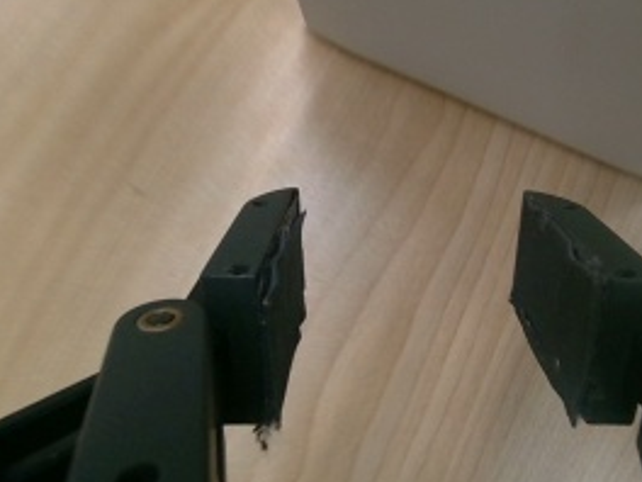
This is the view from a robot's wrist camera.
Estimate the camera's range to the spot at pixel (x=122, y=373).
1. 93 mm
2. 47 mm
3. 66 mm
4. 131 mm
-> 3
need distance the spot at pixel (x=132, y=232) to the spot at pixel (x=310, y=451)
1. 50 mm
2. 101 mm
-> 2
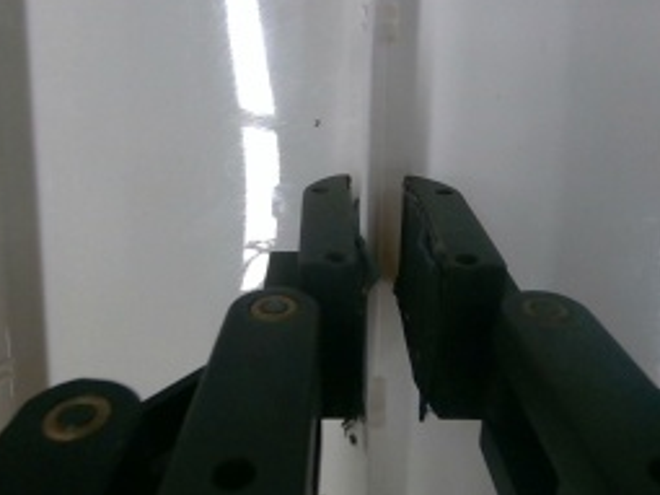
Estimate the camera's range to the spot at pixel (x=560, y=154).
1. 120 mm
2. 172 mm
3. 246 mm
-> 2
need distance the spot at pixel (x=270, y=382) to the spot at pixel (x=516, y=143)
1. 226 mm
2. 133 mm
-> 2
